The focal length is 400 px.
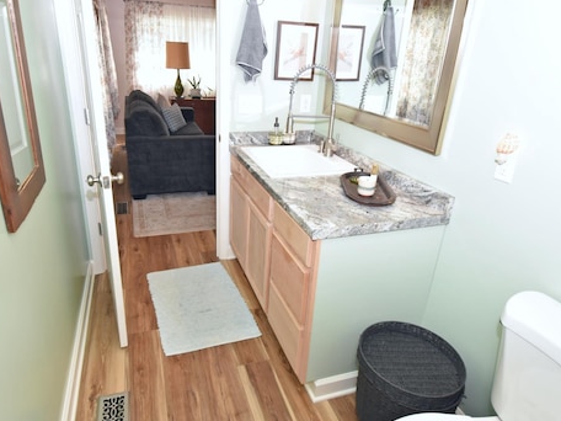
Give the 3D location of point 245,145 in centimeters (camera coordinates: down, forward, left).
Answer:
(-42, 257, 23)

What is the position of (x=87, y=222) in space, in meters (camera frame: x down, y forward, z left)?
(0.08, 2.45, 1.23)

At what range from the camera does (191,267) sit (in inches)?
108

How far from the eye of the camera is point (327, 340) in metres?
1.66

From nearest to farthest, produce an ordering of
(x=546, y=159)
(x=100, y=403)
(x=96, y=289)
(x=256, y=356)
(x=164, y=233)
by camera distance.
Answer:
(x=546, y=159), (x=100, y=403), (x=256, y=356), (x=96, y=289), (x=164, y=233)

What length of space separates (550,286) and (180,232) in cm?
259

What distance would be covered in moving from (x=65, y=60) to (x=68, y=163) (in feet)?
1.82

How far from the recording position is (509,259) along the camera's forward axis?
139cm

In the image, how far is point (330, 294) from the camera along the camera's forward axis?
157 centimetres

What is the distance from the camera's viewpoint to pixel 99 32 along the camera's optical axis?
17.1 feet

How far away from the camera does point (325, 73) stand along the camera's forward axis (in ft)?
8.22

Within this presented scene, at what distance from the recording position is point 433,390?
141 cm

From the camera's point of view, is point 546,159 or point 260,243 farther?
point 260,243

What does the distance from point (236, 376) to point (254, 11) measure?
1949mm

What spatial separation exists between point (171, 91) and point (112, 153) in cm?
204

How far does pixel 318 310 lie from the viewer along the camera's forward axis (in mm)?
1580

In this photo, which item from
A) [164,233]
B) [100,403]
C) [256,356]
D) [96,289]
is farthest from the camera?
[164,233]

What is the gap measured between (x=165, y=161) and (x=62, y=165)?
73.2 inches

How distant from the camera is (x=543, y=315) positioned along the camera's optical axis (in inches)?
43.9

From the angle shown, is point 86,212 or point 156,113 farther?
point 156,113

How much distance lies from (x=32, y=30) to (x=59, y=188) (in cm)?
67

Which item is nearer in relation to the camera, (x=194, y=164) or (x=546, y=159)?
(x=546, y=159)

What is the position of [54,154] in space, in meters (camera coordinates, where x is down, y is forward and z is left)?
(-0.25, 1.72, 1.01)
